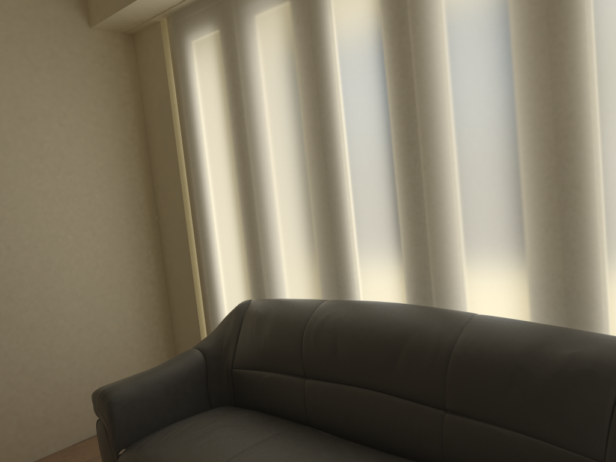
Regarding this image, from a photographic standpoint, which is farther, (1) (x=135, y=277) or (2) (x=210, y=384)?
(1) (x=135, y=277)

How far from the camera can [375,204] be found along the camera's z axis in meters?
2.47

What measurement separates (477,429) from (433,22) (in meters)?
1.55

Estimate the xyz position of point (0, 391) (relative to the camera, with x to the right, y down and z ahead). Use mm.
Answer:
(-1748, 913, 3037)

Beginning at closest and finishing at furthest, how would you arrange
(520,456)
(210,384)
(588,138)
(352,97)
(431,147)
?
1. (520,456)
2. (588,138)
3. (431,147)
4. (352,97)
5. (210,384)

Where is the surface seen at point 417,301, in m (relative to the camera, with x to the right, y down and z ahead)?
(0.49, 0.32, 2.39)

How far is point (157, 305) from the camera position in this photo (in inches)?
149

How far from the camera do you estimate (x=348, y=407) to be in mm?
2146

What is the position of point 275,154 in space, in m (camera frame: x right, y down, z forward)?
(-0.18, -0.41, 2.87)

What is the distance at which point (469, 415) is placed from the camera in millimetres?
1805

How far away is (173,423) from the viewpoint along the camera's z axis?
2.53m

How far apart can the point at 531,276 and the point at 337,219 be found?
37.6 inches

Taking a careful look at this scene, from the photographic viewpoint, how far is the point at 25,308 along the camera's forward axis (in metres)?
3.14

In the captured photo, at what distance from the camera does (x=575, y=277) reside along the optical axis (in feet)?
6.30

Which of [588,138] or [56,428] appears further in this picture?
[56,428]

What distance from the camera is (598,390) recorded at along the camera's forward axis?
1.58 m

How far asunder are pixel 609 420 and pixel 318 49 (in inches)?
76.3

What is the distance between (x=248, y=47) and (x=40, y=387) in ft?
7.65

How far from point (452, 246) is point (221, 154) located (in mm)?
1548

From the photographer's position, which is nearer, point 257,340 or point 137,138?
point 257,340

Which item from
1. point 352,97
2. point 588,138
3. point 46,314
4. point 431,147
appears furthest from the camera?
point 46,314

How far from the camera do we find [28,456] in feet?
10.3

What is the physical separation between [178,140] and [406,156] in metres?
1.77
